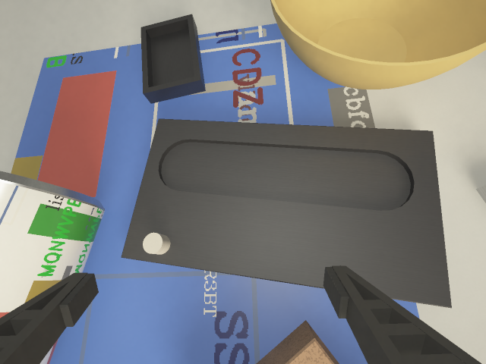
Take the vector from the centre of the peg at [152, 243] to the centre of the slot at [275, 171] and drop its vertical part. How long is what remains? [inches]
3.2
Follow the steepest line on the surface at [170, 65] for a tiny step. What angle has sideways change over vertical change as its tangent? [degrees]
90
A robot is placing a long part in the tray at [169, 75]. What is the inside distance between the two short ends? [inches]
2.4
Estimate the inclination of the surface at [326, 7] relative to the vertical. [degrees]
42
